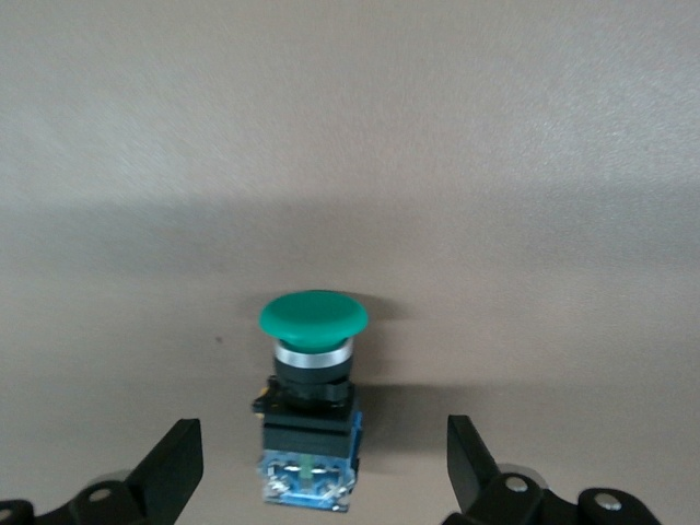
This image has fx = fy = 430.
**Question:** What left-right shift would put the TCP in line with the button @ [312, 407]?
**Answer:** Left: 0.5 cm.

